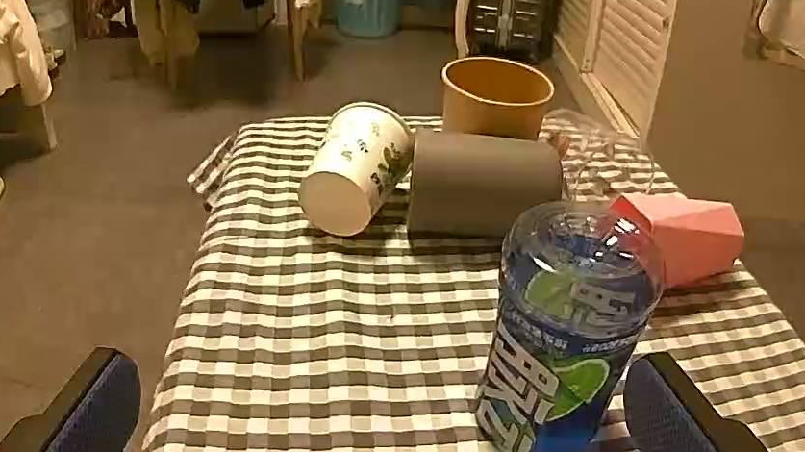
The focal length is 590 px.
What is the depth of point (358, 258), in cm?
38.9
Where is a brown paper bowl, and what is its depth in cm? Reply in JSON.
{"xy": [511, 113], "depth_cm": 41.5}
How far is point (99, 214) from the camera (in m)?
1.317
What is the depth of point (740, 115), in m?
1.274
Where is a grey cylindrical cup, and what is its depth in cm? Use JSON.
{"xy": [474, 186], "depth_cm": 38.1}
